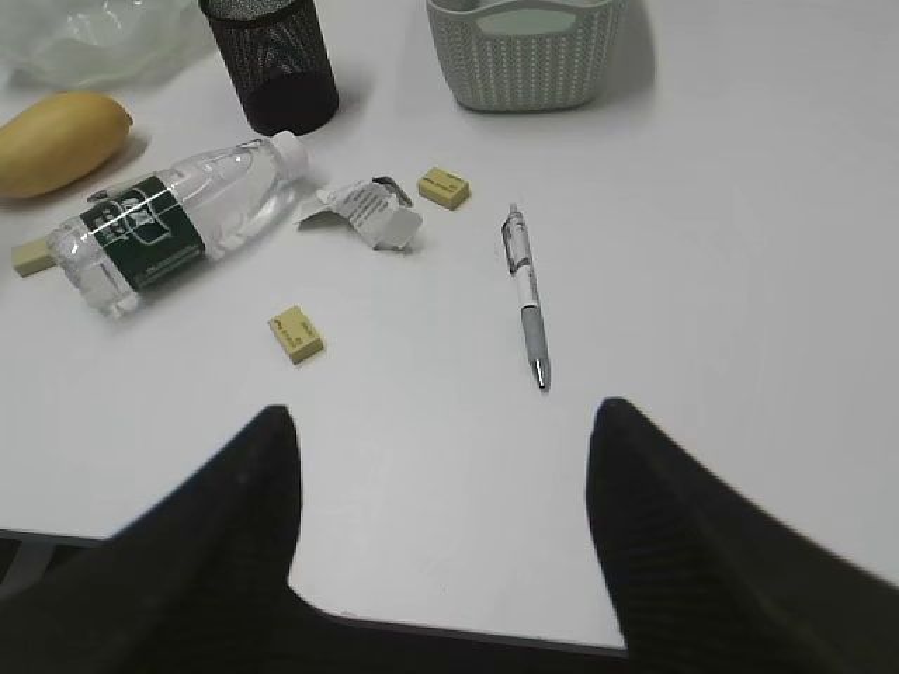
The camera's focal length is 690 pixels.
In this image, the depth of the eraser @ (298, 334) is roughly 418 mm.
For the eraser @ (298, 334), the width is 22 mm.
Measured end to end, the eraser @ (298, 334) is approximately 34 mm.
